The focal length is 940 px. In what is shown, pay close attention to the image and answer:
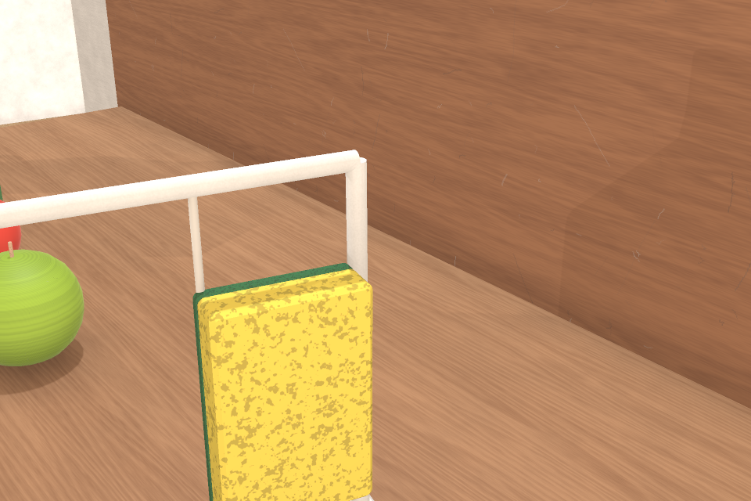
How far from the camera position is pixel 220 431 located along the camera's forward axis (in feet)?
1.25

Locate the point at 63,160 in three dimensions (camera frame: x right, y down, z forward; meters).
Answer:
(-0.342, -0.098, 1.035)

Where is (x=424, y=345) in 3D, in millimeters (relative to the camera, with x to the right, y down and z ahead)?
(34, 66, 656)

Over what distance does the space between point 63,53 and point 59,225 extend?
3.40 meters

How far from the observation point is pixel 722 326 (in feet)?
1.91

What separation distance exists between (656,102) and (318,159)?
0.28 metres

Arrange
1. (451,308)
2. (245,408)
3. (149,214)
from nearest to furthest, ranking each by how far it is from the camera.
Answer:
(245,408)
(451,308)
(149,214)

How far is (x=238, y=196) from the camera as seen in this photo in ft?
3.06

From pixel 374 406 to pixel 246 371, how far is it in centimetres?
22.1

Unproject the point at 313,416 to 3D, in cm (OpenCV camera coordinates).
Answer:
(-2.6, 7.0, 39.9)

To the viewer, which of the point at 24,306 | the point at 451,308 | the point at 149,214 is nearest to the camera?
the point at 24,306

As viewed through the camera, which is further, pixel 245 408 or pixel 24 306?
pixel 24 306

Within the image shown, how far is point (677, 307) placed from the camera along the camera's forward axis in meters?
0.61

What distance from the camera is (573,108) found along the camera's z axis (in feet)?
2.08

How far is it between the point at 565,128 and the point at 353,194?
0.29 m

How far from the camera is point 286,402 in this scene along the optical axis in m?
0.39

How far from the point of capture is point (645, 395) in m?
0.60

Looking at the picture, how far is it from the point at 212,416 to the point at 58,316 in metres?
0.26

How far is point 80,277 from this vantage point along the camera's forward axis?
2.495ft

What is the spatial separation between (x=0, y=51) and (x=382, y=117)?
11.481 ft

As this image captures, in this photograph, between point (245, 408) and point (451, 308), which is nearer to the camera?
point (245, 408)

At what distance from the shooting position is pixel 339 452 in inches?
16.23

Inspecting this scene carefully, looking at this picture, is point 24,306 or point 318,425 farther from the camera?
point 24,306
